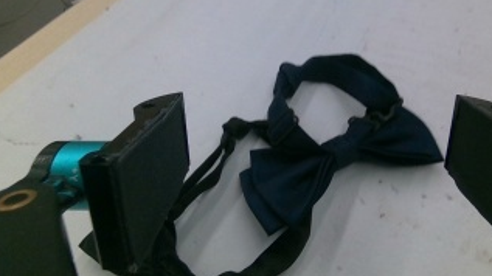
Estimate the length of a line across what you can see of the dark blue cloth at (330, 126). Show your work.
Real size ≈ 9.7 cm
Opposite edges: (252, 161), (398, 96)
Size in the image = √((398 − 252)² + (161 − 96)²) = 160 px
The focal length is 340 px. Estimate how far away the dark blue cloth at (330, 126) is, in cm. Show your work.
Distance = focal length × real size / size in the image = 340 × 9.7 / 160 = 20.6 cm
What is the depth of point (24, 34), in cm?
134.6
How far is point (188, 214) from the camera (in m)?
0.19
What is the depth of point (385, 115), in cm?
20.4
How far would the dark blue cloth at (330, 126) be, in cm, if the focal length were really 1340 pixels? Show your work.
Distance = focal length × real size / size in the image = 1340 × 9.7 / 160 = 81.2 cm
